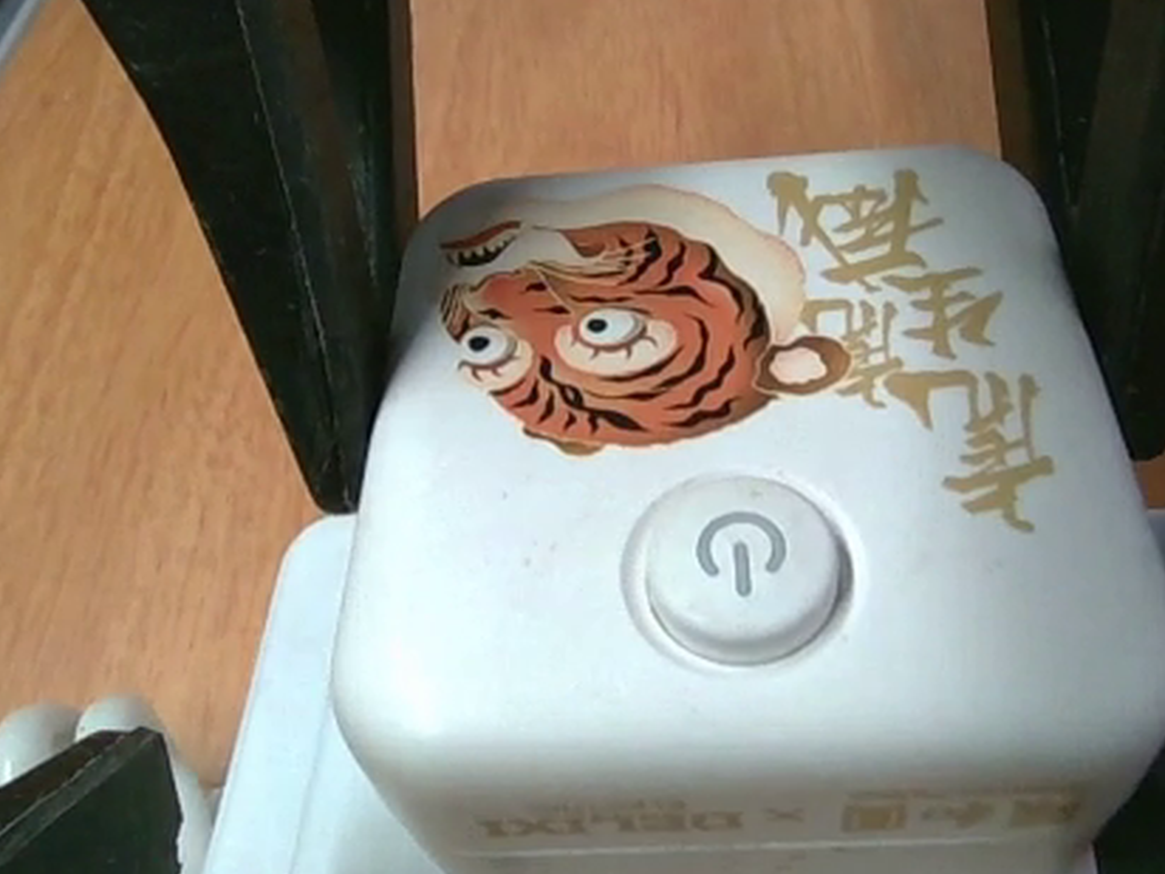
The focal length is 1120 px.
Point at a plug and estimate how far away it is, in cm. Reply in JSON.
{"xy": [759, 496], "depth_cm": 7.5}
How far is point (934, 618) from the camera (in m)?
0.070
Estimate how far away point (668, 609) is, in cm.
7.1
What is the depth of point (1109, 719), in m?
0.067
